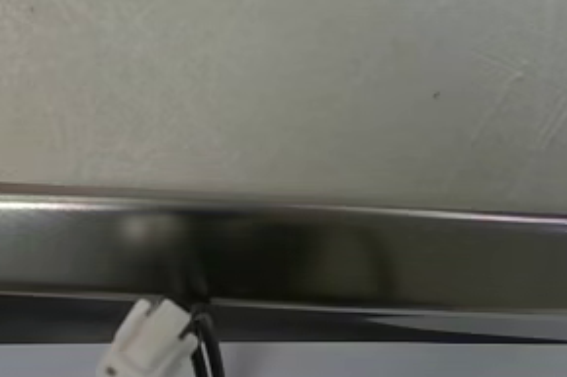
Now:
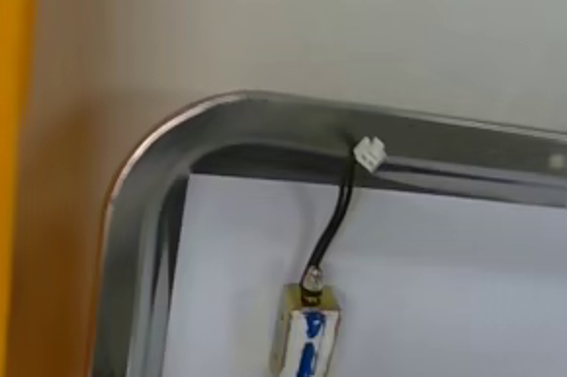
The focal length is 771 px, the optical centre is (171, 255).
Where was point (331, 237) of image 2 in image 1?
out of view
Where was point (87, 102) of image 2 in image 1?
out of view
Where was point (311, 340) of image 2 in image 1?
out of view
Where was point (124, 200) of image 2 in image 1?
out of view
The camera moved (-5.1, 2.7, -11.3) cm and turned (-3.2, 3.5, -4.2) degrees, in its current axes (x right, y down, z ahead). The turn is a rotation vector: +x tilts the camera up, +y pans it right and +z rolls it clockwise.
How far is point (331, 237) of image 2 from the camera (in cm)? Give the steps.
In image 1: out of view, so can't triangulate
Estimated depth ≈ 23.0 cm
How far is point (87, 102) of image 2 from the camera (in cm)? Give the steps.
In image 1: out of view, so can't triangulate
Estimated depth ≈ 21.9 cm
